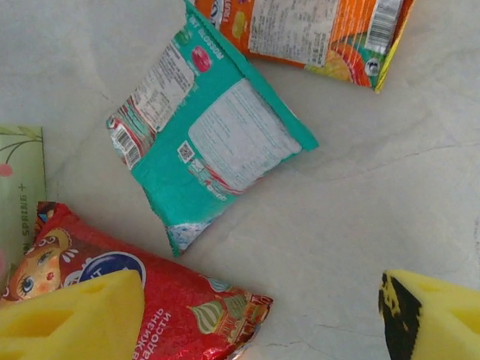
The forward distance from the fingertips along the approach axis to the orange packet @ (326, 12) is 15.8cm.
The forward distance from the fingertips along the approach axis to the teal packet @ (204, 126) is 14.4cm.
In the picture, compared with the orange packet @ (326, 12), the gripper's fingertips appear lower.
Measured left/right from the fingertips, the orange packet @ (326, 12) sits 4.2cm right.
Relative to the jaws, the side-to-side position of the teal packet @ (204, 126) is 3.6cm left.
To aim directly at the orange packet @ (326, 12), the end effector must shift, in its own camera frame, up.
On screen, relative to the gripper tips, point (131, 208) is higher.
